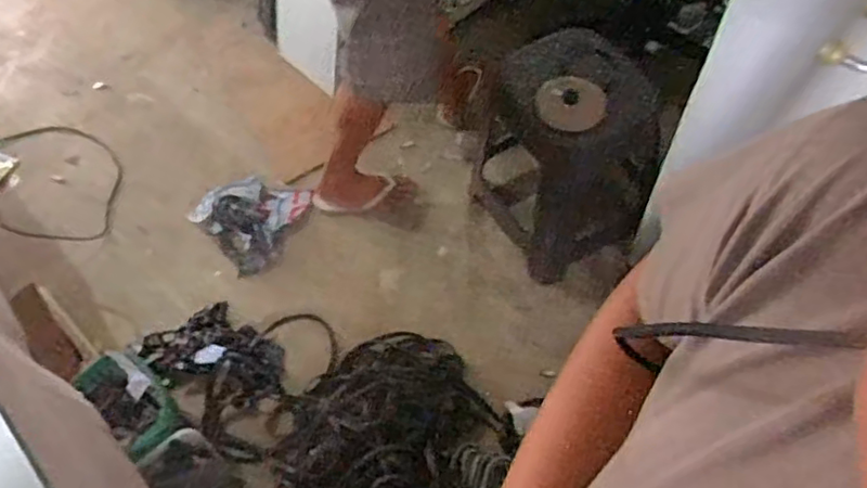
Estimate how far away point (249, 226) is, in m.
1.724
